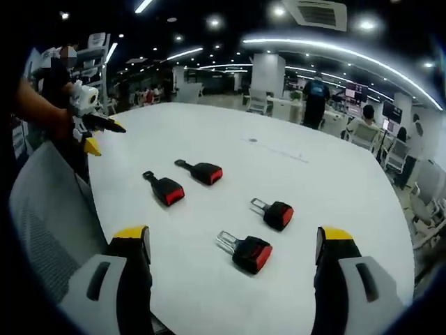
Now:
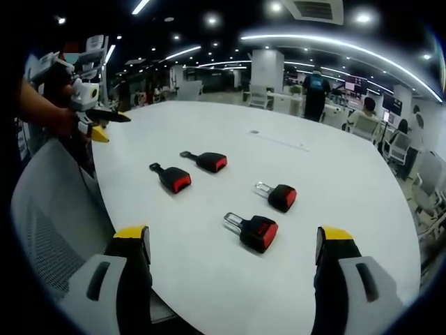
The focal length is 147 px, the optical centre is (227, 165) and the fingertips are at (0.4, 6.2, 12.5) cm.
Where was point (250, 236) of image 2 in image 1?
[243, 258]
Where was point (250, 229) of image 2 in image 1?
[243, 250]
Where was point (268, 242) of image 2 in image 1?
[261, 264]
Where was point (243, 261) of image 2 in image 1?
[235, 281]
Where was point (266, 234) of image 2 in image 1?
[259, 256]
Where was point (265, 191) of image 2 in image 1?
[261, 208]
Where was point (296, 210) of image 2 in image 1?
[292, 227]
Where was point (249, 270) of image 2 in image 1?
[242, 291]
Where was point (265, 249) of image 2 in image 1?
[258, 271]
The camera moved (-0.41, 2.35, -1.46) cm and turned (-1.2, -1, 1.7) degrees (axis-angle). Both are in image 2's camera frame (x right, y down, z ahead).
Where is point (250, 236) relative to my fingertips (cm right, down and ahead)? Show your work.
Same point in image 1: (243, 258)
Lens distortion: too large to triangulate
Depth ≈ 19.1 cm
Right of the camera ≈ 3.3 cm
Down from the camera ≈ 10.2 cm
Offset = (right, down, depth) − fingertips = (3.3, 10.2, 19.1) − (0.4, 6.2, 12.5) = (2.9, 4.0, 6.6) cm
Is that point where the fingertips would close? no
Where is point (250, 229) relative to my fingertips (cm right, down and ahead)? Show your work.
Same point in image 1: (243, 250)
Lens distortion: too large to triangulate
Depth ≈ 19.9 cm
Right of the camera ≈ 3.4 cm
Down from the camera ≈ 9.4 cm
Offset = (right, down, depth) − fingertips = (3.4, 9.4, 19.9) − (0.4, 6.2, 12.5) = (3.0, 3.2, 7.4) cm
Is that point where the fingertips would close? no
